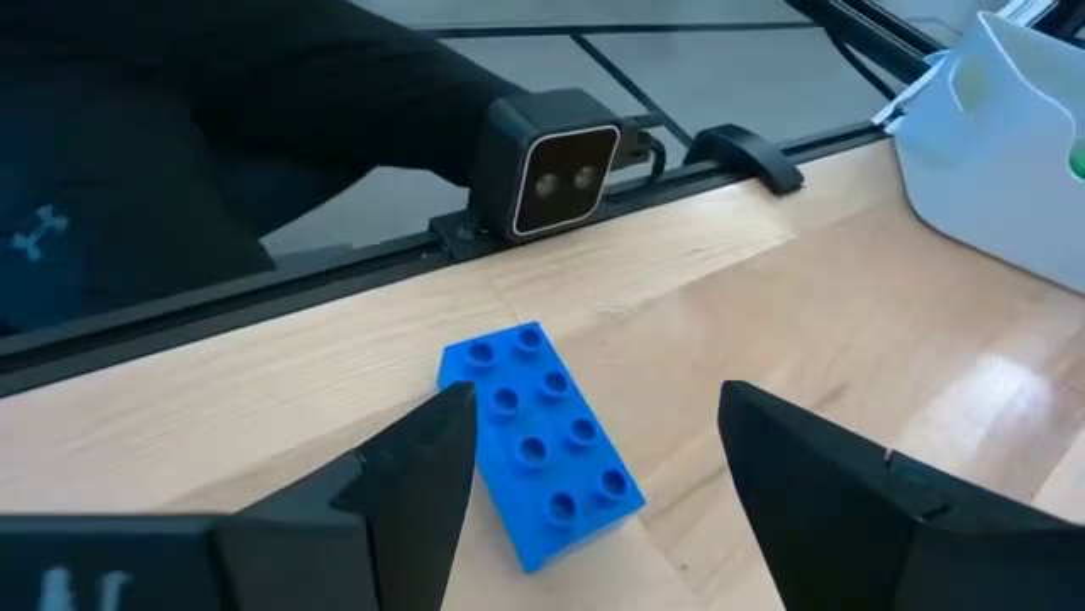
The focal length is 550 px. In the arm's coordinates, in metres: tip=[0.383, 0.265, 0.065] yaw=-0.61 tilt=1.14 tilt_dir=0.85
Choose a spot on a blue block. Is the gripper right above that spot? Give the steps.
Blue block: at (560, 481)
Where the gripper would land: (540, 506)
Gap right in the picture ≈ 0.006 m
Gap up in the picture ≈ 0.008 m
Picture right, in the arm's axes = (cos(yaw), sin(yaw)) = (cos(-0.61), sin(-0.61)) = (0.820, -0.573)
Picture up, in the arm's axes = (-sin(yaw), cos(yaw)) = (0.573, 0.820)
Move = gap right × picture right + gap up × picture up = 0.006 × (0.820, -0.573) + 0.008 × (0.573, 0.820) = (0.010, 0.003) m
New position = tip + move = (0.383, 0.265) + (0.010, 0.003) = (0.393, 0.268) m
Length of the move = √(0.010² + 0.003²) = 0.010 m
Lined up (within 0.02 m)? 0.010 < 0.02, so yes
